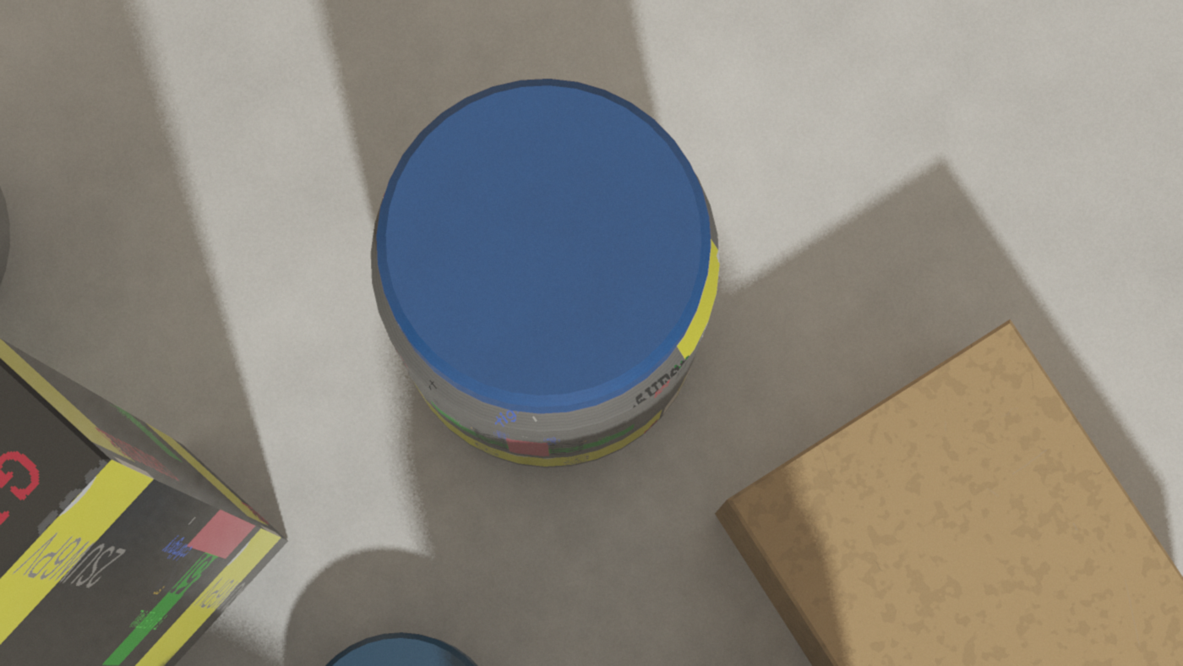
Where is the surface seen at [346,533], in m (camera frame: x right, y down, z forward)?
(-0.058, 0.048, 0.516)

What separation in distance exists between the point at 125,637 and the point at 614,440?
0.12m

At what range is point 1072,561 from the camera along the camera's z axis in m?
0.47

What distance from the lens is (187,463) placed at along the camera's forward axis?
464 millimetres

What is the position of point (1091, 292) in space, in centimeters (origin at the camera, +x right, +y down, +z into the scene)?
(12.1, -1.0, 52.7)

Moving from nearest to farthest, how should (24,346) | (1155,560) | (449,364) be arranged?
(449,364)
(1155,560)
(24,346)

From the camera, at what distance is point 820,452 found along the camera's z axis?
0.48 meters

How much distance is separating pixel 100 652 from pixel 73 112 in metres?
0.16

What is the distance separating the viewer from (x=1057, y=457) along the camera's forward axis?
1.561 ft

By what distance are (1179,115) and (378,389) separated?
0.21 meters

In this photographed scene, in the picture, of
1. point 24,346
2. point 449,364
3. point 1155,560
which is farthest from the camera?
point 24,346

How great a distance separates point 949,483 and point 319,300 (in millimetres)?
158

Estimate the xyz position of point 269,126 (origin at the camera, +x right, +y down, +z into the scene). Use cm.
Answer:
(-7.9, -5.1, 53.2)

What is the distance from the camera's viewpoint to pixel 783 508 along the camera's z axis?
474 mm

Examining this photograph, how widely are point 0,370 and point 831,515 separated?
0.21 metres

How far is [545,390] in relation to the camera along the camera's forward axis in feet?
1.37

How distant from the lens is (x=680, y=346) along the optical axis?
0.44m

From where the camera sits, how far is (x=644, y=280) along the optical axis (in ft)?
1.38

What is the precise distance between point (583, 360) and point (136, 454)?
3.62 inches

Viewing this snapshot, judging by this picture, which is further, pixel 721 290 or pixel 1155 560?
pixel 721 290

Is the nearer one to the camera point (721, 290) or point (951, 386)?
point (951, 386)

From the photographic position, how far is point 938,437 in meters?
0.48
